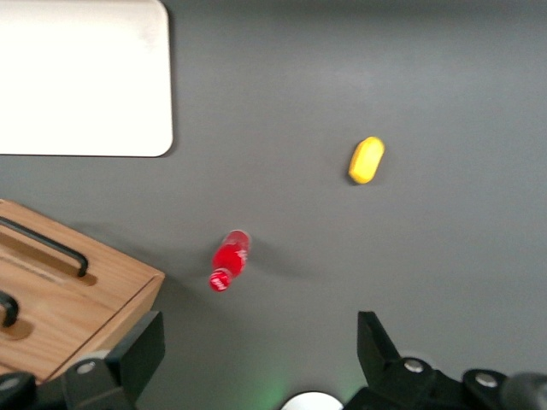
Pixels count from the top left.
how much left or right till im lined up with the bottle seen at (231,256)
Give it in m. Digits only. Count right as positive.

-0.064

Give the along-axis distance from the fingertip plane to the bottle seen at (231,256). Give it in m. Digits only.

0.351

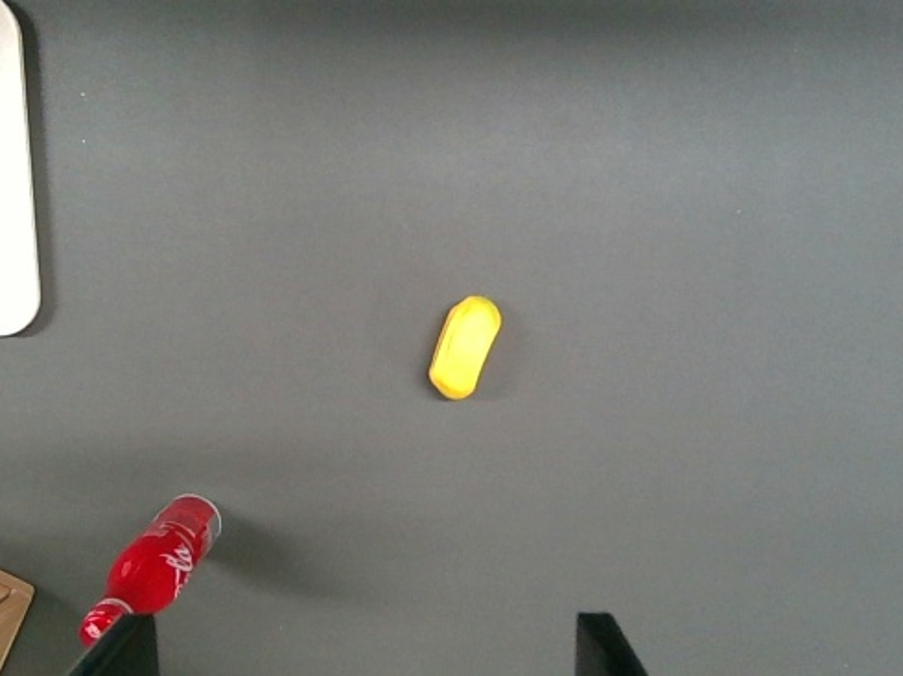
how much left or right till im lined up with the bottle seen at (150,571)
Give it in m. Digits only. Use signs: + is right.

-0.170

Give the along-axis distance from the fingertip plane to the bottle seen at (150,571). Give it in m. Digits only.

0.330

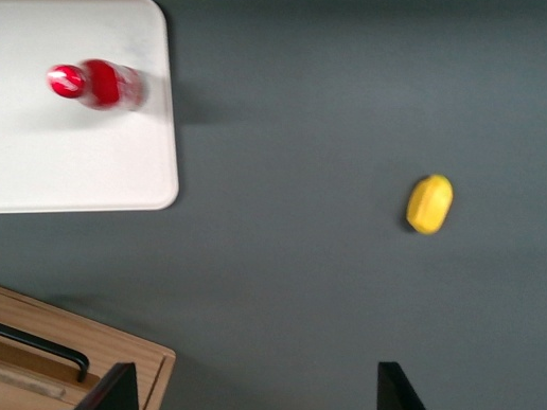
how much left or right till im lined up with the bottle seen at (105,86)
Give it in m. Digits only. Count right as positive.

-0.161

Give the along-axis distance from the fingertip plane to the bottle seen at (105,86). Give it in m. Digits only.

0.265

